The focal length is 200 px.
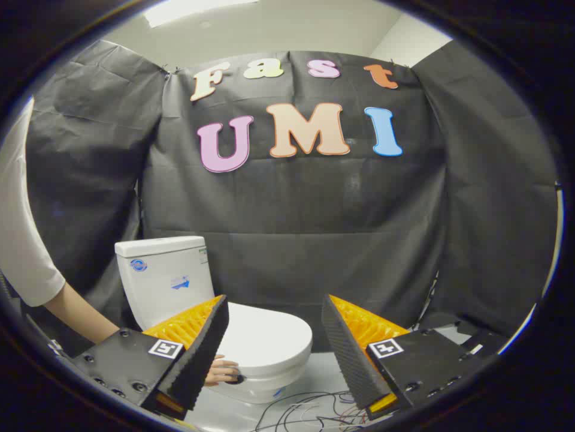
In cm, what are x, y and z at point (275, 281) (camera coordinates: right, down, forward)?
(-4.8, 31.2, 77.9)

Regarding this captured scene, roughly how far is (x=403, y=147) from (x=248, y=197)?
0.73 metres

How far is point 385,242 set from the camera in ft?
2.42

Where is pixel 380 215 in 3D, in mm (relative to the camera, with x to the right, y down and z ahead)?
(377, -4, 738)

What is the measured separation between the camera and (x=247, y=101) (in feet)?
2.53

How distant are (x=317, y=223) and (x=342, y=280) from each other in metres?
0.29

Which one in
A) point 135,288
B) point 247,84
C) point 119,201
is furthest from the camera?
point 247,84

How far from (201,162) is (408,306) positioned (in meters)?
1.28

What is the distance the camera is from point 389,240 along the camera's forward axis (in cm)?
73.6

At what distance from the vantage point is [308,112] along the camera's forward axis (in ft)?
2.43

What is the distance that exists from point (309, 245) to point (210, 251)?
0.43m

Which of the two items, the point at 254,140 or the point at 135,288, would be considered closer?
the point at 135,288

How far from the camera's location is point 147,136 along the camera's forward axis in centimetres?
77.4

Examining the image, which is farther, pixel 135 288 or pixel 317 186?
pixel 317 186

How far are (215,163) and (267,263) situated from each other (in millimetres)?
563

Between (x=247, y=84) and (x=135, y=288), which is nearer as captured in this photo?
(x=135, y=288)

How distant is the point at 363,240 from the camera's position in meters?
0.75

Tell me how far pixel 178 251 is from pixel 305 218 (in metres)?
0.49

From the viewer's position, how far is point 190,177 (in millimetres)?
844

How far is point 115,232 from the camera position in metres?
0.65

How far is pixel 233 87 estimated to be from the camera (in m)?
0.78

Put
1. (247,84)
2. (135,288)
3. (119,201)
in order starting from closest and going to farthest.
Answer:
(135,288) < (119,201) < (247,84)

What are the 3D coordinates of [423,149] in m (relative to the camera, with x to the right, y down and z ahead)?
(0.631, -0.357, 0.698)
